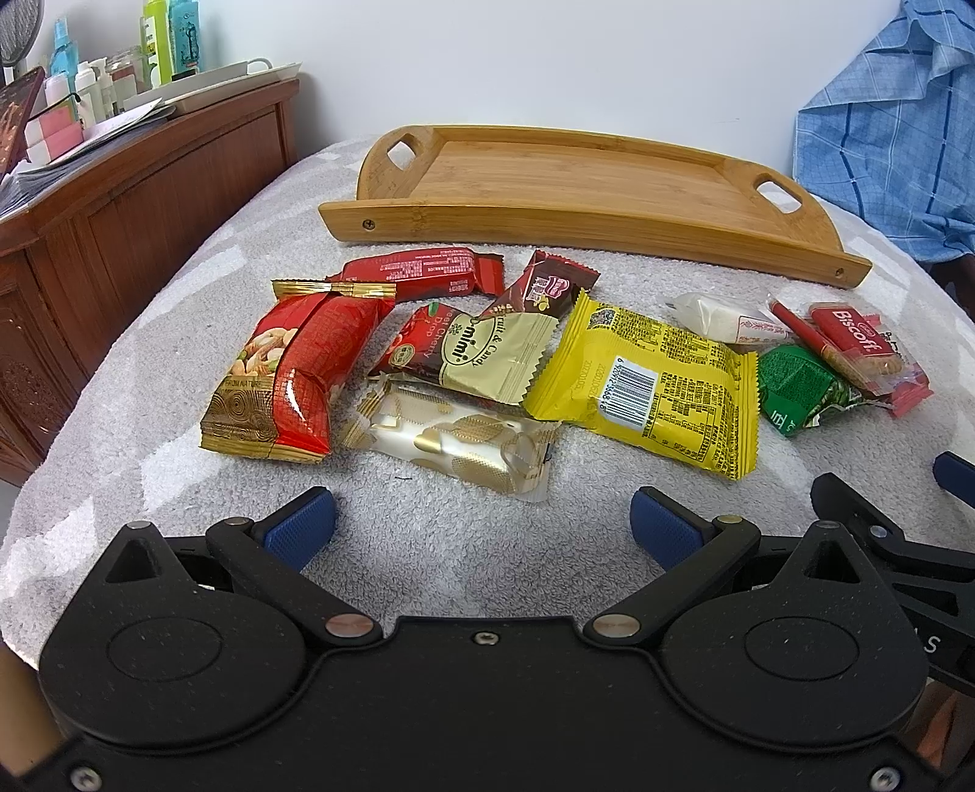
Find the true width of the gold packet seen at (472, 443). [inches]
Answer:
1.0 inches
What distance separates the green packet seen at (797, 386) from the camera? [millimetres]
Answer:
159 millimetres
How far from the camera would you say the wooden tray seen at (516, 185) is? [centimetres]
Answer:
32.4 centimetres
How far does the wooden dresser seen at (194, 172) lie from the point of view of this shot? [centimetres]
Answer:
34.9 centimetres
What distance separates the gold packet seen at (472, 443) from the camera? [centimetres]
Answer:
15.3 centimetres
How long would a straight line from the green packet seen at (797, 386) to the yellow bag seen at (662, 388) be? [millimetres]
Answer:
64 millimetres
